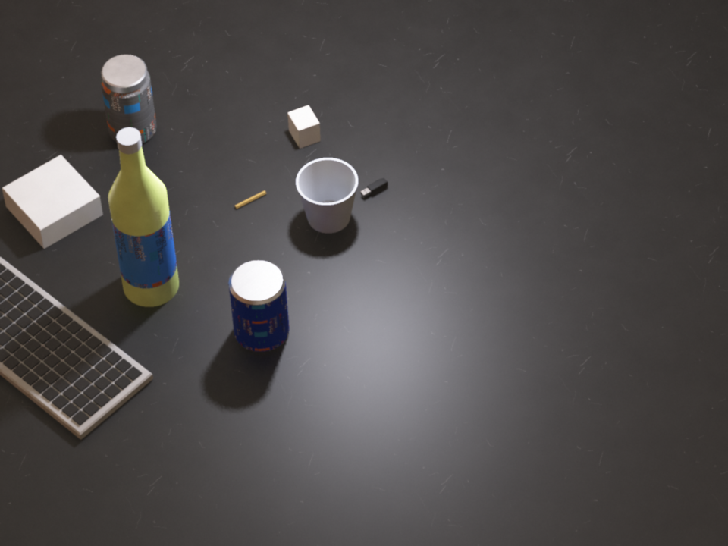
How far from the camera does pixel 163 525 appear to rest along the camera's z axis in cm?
285.2

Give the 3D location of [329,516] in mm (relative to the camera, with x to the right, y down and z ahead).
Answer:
(-43, 306, 2855)

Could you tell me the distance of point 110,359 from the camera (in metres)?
2.995

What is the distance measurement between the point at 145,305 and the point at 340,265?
271 mm

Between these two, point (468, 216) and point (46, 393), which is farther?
point (468, 216)

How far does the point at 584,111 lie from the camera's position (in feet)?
10.745

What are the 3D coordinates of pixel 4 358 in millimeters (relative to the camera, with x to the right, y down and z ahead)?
(-473, 112, 3000)

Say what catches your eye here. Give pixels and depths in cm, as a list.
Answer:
- block (304, 127): 321.3 cm
- bottle (142, 227): 294.0 cm

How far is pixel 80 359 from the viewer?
299.7 centimetres

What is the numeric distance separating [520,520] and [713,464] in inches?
10.30

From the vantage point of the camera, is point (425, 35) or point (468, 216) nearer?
point (468, 216)

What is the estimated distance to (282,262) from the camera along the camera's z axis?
10.211ft

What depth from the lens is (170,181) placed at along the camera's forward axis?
10.526 ft

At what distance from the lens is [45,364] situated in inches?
117.94

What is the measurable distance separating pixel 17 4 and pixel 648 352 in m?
1.121

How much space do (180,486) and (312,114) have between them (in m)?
0.622

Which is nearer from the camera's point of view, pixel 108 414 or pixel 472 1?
pixel 108 414

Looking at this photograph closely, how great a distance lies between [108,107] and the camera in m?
3.200
